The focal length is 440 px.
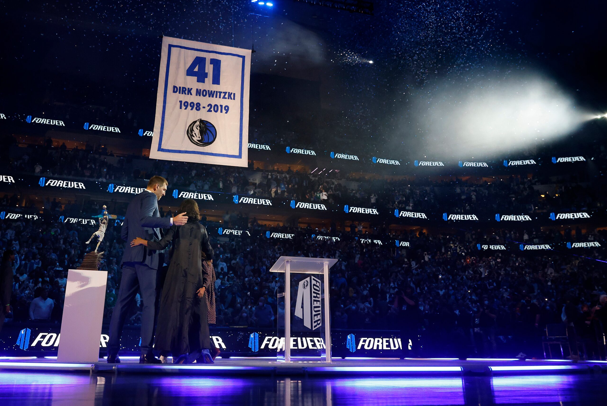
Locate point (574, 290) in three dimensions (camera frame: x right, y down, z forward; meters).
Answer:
(9.80, 3.14, 15.78)

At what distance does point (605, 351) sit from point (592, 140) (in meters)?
21.3

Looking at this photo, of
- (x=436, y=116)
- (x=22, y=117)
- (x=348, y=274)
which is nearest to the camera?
(x=348, y=274)

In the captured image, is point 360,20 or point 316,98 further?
point 316,98

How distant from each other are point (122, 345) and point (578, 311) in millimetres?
8041

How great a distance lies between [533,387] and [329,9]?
490 inches

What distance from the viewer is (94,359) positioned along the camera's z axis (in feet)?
12.7

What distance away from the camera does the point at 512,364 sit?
469cm

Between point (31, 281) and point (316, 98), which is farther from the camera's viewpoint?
point (316, 98)

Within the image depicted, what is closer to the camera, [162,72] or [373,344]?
[162,72]

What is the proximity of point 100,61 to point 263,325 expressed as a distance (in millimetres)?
15441

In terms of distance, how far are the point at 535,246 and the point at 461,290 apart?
362 inches

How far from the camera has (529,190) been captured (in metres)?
23.7

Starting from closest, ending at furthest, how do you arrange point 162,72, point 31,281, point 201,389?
point 201,389 < point 162,72 < point 31,281

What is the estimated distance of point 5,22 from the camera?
47.9 feet

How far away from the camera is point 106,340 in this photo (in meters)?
6.94

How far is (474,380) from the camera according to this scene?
3412 millimetres

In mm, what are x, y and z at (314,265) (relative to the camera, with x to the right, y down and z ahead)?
(122, 667, 4687)

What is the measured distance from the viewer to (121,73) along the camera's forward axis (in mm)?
19488

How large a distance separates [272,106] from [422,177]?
978cm

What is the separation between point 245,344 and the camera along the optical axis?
7.33 metres

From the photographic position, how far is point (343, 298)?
37.5 feet

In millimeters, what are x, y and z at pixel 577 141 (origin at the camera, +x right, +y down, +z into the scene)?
(15190, -3394, 24142)
